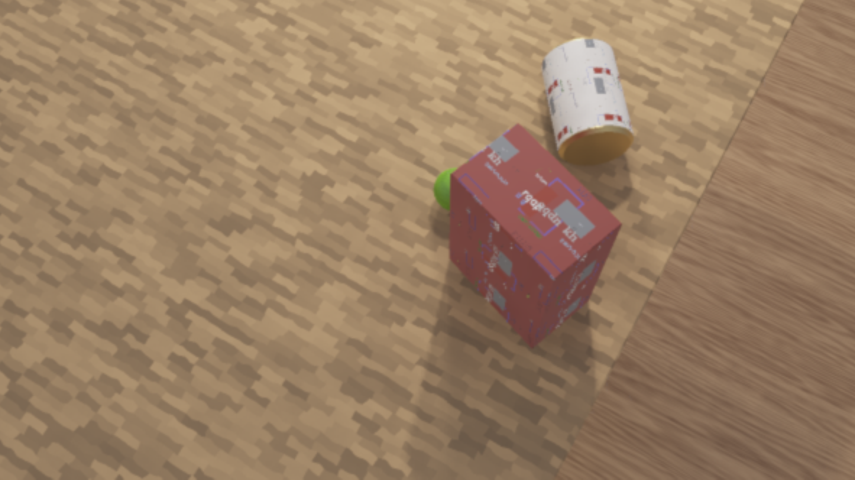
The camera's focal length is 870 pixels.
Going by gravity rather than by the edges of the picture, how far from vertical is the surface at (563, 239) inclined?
90 deg

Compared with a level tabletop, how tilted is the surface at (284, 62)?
0 deg

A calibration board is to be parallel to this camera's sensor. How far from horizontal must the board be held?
24 deg

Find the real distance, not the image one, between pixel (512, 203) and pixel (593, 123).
0.191 metres

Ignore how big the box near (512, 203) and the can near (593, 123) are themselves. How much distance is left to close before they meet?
0.075 metres

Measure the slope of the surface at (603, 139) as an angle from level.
89 deg

